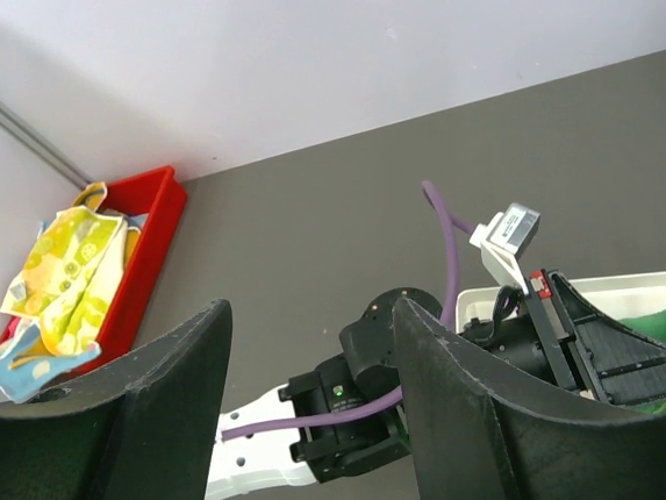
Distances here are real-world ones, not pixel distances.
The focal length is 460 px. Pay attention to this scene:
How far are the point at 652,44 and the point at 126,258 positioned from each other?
0.926 meters

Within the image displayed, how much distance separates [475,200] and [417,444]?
583mm

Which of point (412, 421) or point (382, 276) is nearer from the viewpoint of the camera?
point (412, 421)

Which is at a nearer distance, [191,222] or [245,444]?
[245,444]

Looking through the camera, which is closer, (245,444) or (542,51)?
(245,444)

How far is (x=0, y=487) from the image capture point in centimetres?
4.5

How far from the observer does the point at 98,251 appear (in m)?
0.873

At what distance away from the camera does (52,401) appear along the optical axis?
66 millimetres

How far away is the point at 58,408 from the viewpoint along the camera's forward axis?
61 mm

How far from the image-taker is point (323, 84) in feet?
2.563

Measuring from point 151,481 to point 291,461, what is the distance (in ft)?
0.902

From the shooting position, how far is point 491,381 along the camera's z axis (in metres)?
0.083

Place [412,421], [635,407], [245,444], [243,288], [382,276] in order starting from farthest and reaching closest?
[243,288]
[382,276]
[245,444]
[635,407]
[412,421]

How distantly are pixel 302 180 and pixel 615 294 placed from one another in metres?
0.536

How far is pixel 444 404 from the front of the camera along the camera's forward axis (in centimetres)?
9.2

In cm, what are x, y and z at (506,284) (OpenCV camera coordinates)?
(13.6, 2.7, 36.0)

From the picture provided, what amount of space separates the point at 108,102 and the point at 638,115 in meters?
0.891

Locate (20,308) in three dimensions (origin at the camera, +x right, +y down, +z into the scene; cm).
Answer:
(-60.3, 11.3, 85.7)

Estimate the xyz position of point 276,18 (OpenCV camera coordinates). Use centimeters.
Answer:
(-8.8, -35.7, 69.2)

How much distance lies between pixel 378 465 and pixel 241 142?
712 millimetres

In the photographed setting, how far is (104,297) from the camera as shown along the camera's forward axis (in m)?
0.791

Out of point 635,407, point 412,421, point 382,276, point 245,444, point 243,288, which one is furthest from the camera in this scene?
point 243,288

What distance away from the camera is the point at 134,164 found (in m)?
1.002
